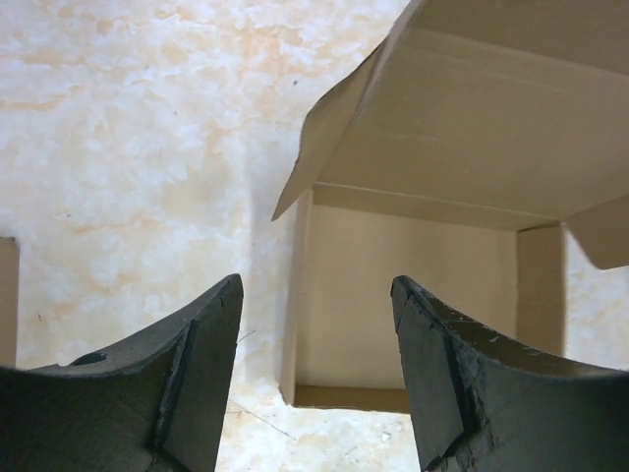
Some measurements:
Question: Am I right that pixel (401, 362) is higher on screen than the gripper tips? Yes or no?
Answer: No

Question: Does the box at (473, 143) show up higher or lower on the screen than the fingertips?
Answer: Higher

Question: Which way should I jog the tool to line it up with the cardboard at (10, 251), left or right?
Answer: Left

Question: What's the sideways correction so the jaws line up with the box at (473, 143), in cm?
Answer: Right: 9.8 centimeters

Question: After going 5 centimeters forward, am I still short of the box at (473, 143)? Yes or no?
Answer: Yes

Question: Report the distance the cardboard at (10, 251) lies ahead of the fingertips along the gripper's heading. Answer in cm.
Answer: 11.1 centimeters

